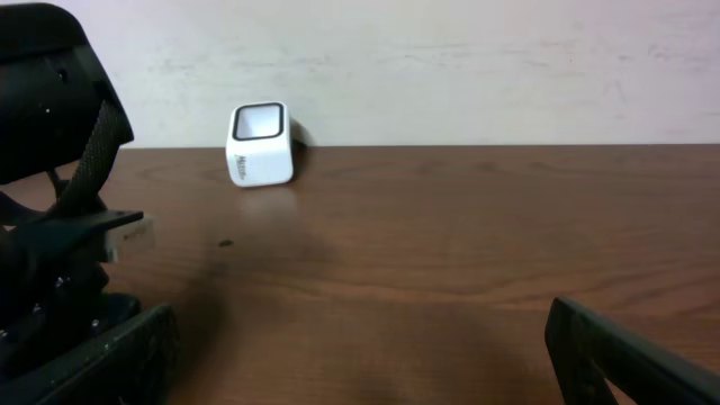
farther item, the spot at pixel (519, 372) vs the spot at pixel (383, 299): the spot at pixel (383, 299)
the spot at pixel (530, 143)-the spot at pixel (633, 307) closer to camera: the spot at pixel (633, 307)
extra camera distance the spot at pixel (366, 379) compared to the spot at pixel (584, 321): 17.9 centimeters
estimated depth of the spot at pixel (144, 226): 25.6 centimeters
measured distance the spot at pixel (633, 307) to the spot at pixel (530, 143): 33.5 centimeters
